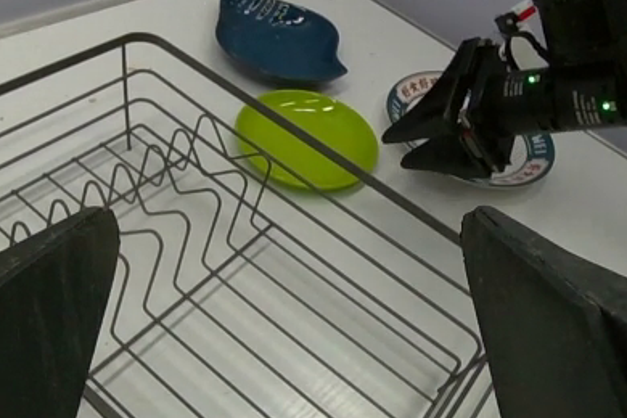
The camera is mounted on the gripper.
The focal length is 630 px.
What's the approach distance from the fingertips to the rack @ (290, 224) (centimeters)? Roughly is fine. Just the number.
22
